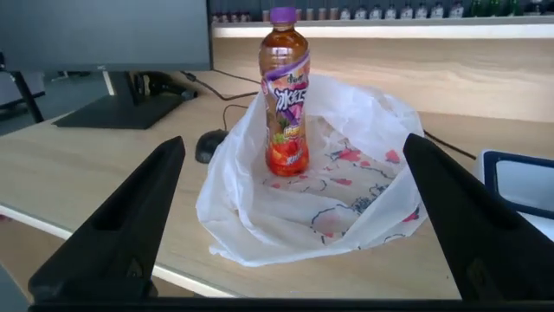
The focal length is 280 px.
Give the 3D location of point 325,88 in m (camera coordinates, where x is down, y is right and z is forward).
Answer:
(-0.113, 0.084, 0.493)

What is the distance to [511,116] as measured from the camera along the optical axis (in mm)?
547

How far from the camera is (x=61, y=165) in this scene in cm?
49.4

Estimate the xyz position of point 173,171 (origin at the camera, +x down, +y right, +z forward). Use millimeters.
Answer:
(6, -38, 105)

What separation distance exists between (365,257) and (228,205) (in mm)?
156

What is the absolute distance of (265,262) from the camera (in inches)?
10.03

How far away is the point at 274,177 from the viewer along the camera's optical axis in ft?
1.366

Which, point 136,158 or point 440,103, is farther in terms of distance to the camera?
point 440,103

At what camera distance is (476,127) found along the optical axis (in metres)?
0.525

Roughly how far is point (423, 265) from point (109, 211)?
291mm

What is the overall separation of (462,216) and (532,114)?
0.621 meters

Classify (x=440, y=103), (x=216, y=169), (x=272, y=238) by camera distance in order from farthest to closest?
(x=440, y=103)
(x=216, y=169)
(x=272, y=238)

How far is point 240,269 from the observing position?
28.6 centimetres

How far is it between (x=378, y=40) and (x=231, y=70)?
353 mm

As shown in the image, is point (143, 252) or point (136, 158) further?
point (136, 158)

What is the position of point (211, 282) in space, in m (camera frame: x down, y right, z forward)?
(0.124, -0.064, 0.275)

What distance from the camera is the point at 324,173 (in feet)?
1.375

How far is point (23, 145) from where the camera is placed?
578mm

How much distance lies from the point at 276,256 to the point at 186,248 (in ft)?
0.370

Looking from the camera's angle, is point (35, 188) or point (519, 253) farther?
point (35, 188)

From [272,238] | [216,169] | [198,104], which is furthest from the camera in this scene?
[198,104]

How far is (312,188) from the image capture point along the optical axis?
1.285 feet

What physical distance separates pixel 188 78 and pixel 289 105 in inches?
18.78
